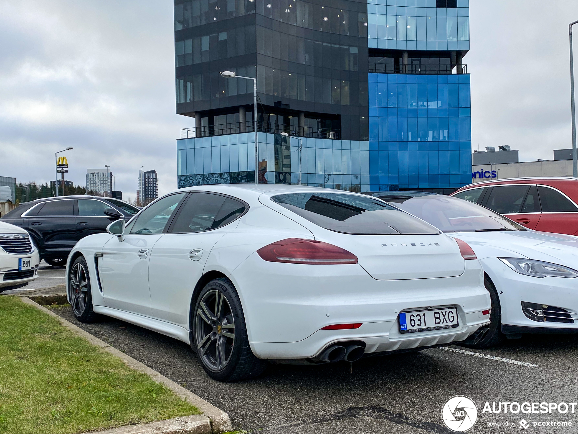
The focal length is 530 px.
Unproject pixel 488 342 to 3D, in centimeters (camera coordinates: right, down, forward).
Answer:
(185, 116, 486)

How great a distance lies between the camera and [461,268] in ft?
12.4

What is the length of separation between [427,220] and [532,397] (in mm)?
2933

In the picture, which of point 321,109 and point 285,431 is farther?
point 321,109

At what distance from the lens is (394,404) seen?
11.1ft

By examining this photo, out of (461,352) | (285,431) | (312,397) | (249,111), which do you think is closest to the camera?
(285,431)

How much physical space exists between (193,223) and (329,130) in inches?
2161

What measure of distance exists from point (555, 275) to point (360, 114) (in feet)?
180

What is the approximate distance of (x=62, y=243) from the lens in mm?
11656

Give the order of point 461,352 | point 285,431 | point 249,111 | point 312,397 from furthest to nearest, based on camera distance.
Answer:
point 249,111
point 461,352
point 312,397
point 285,431

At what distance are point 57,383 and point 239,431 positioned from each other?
1.28 meters

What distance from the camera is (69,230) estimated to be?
11.7 meters

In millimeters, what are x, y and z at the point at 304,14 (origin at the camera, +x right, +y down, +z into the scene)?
(1587, -21216, 55094)

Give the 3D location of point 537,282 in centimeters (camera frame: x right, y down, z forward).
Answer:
(216, 57, 457)

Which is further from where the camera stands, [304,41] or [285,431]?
[304,41]

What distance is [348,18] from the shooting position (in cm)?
5703

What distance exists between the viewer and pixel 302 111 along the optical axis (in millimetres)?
55531

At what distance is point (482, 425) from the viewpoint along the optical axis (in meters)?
3.10

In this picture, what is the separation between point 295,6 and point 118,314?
5459 cm

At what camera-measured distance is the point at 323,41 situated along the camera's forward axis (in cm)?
5616

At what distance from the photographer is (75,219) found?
11805 mm

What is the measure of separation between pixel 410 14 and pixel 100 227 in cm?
5425

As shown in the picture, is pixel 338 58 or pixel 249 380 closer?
pixel 249 380
